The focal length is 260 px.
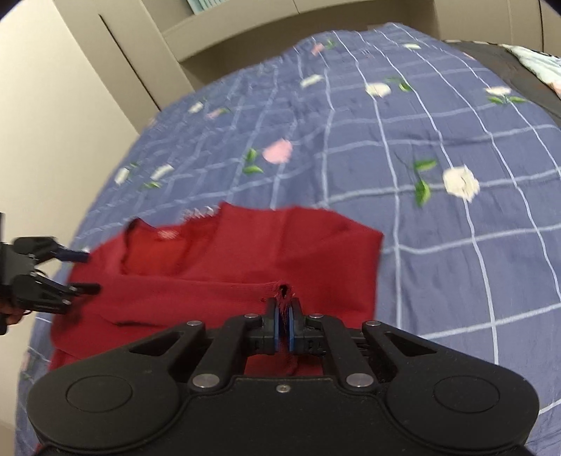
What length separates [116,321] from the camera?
0.755 feet

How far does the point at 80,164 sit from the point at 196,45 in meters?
0.894

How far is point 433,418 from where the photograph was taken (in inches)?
1.53

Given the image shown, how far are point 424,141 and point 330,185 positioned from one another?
0.402ft

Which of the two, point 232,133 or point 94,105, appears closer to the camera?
point 232,133

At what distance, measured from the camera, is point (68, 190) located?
1.004m

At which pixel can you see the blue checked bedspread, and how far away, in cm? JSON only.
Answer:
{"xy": [403, 147], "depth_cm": 24.5}

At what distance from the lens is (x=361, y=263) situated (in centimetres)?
16.9

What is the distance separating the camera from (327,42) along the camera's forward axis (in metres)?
0.544

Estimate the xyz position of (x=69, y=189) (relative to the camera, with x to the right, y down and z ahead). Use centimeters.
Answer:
(-112.7, -27.4, 101.0)

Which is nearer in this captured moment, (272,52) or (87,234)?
(87,234)

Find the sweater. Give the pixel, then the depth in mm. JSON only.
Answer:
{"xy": [217, 276], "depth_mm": 236}

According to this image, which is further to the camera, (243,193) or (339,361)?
(243,193)

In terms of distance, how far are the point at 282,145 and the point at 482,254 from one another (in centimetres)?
28.6

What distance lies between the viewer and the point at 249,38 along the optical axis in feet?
4.015

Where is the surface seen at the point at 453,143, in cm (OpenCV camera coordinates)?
(18.6, -10.8, 22.9)

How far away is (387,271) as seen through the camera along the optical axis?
0.588 ft

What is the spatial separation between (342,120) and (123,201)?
43.0cm

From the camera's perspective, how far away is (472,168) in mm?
203
